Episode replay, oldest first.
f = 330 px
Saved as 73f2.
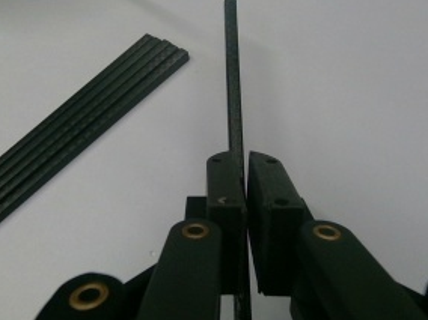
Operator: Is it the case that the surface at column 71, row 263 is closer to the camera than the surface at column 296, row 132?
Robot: Yes.
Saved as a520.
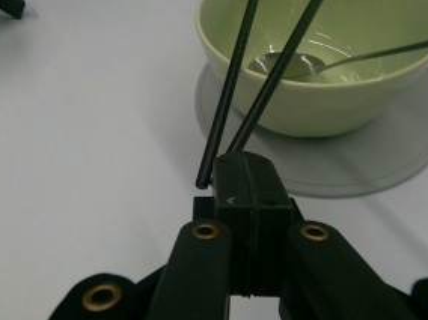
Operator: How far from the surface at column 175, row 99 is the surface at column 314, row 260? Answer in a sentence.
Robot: As the crow flies, the surface at column 314, row 260 to the surface at column 175, row 99 is 186 mm.
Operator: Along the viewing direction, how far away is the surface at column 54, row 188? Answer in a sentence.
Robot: The picture puts the surface at column 54, row 188 at a depth of 197 mm.
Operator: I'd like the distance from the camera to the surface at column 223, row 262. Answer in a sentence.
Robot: The z-distance from the camera to the surface at column 223, row 262 is 61 mm.
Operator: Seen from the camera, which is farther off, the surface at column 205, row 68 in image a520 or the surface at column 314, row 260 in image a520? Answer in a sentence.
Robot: Of the two, the surface at column 205, row 68 in image a520 and the surface at column 314, row 260 in image a520, the farther is the surface at column 205, row 68 in image a520.
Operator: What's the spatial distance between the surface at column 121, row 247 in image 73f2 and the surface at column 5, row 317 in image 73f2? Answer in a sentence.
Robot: In the real scene, the surface at column 121, row 247 in image 73f2 and the surface at column 5, row 317 in image 73f2 are separated by 51 mm, point to point.
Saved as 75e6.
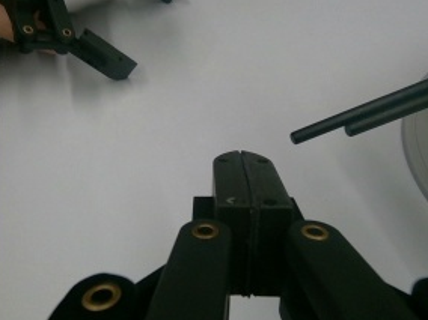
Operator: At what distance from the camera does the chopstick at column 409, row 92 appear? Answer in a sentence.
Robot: Seen from the camera, the chopstick at column 409, row 92 lies at a depth of 110 mm.
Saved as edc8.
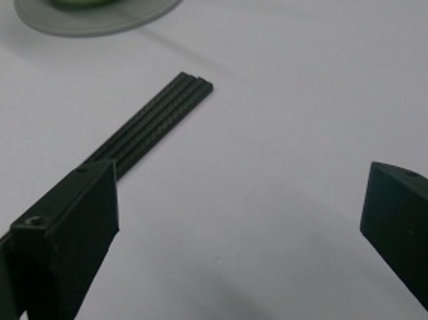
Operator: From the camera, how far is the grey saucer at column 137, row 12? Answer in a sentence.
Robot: The grey saucer at column 137, row 12 sits 267 mm from the camera.
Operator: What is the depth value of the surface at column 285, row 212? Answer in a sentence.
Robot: The distance between the lens and the surface at column 285, row 212 is 168 mm.
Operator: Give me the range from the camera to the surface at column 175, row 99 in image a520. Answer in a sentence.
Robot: The estimated depth of the surface at column 175, row 99 in image a520 from the camera is 231 mm.
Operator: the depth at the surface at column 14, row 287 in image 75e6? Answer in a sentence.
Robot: The depth of the surface at column 14, row 287 in image 75e6 is 168 mm.
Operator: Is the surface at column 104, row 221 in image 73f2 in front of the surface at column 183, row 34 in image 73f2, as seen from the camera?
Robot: Yes.
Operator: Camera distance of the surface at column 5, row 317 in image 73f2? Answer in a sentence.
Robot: Measured from the camera, the surface at column 5, row 317 in image 73f2 is 127 mm away.
